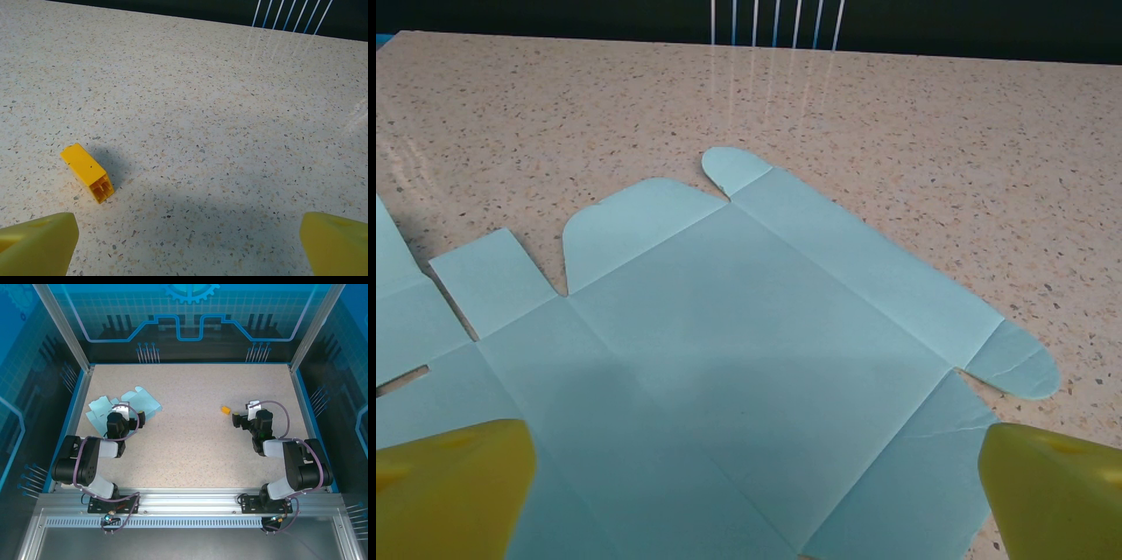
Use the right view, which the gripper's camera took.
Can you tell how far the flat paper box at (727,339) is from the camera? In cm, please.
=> Roughly 19.6 cm from the viewpoint.
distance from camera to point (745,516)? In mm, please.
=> Estimated at 151 mm.
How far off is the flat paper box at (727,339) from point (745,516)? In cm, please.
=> 7.1 cm
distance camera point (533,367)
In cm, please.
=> Maybe 18.2 cm.
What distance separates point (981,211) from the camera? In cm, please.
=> It's about 26.4 cm away.
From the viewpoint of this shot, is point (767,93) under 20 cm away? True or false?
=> false
